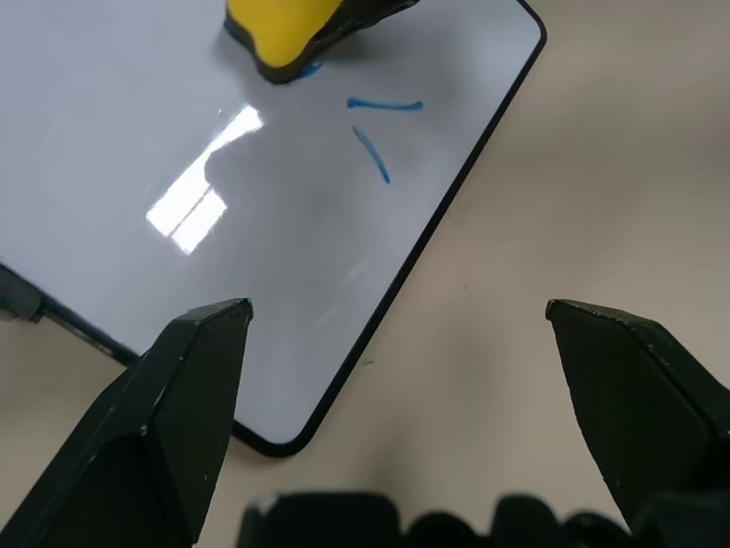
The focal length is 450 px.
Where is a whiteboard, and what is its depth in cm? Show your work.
Location: (176, 183)
Opposite edges: (272, 86), (272, 451)
Apparent span = 451 − 86 = 365 px
Actual span ≈ 13.8 cm
Depth = focal length × actual span ÷ apparent span = 450 × 13.8 ÷ 365 = 17.0 cm
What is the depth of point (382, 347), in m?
0.17
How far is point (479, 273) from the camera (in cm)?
19.2
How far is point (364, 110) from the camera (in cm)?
19.6
